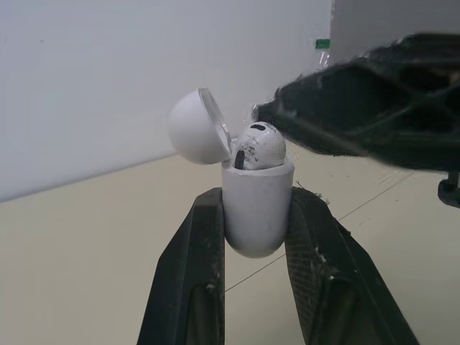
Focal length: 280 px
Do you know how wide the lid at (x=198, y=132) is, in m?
0.015
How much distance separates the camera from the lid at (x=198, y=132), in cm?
7.2
